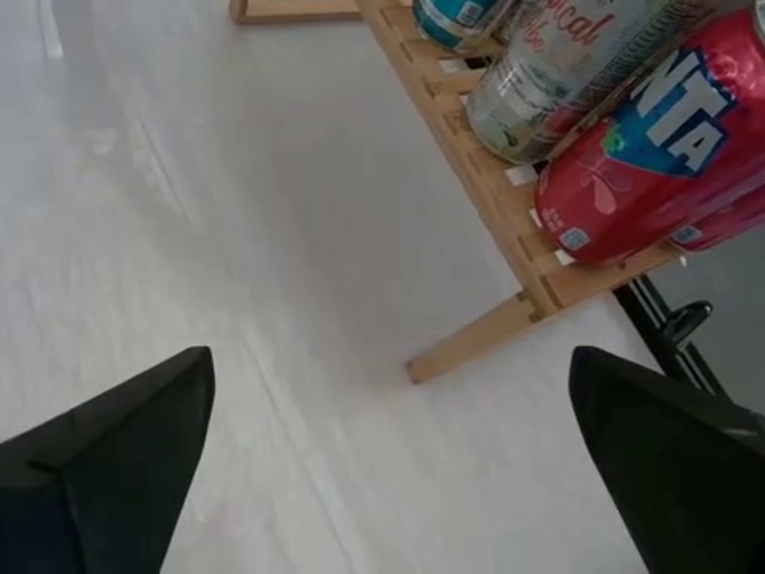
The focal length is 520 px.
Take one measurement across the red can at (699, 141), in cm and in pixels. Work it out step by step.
Actual size: about 6.2 cm
Opposite edges: (657, 68), (732, 199)
Size in the image = sqrt((732 - 657)^2 + (199 - 68)^2) = 151 px
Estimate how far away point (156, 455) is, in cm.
7.9
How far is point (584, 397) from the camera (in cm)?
10.3
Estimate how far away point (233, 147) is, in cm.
44.3
